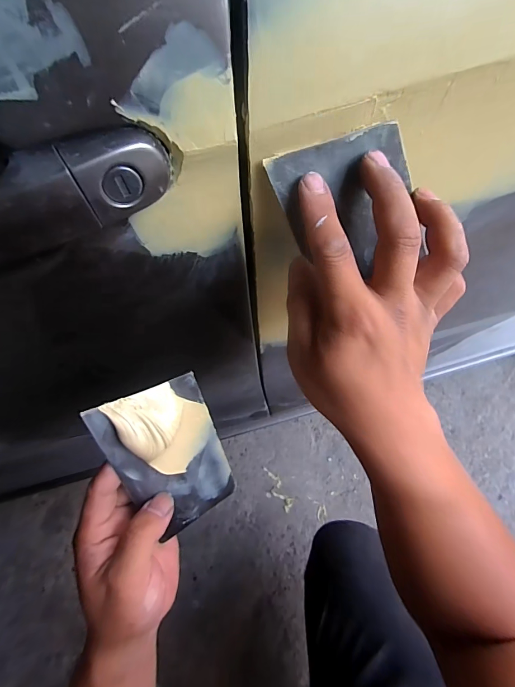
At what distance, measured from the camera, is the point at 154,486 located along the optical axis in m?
0.268

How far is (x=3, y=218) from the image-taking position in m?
0.170

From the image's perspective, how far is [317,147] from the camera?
19.3 centimetres

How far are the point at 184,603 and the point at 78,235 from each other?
83.4 centimetres

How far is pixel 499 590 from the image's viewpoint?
0.233m

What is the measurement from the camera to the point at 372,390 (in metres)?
0.200

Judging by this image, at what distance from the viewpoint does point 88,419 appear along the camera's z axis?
0.227 metres

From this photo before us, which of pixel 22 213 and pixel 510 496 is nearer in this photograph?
pixel 22 213

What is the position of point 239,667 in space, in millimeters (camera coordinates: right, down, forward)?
(-33, 608, 695)

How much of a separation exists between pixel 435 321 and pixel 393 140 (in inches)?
4.14

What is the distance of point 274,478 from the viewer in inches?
34.55

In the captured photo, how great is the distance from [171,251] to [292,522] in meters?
0.760

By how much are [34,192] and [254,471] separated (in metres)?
0.830

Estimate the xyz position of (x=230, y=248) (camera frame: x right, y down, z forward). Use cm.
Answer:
(-1.8, -6.4, 24.4)

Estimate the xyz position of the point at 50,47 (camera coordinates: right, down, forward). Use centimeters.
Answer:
(-8.4, -12.1, 14.7)

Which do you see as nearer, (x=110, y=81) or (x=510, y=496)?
(x=110, y=81)

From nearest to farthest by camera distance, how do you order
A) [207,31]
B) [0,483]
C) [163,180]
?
[207,31], [163,180], [0,483]

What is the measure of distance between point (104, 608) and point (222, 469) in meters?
0.114

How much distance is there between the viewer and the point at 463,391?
3.194ft

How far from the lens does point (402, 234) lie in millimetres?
177

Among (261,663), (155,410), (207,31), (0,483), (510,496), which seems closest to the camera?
(207,31)

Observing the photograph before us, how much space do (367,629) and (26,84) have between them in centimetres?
61.5

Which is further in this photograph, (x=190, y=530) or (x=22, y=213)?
(x=190, y=530)
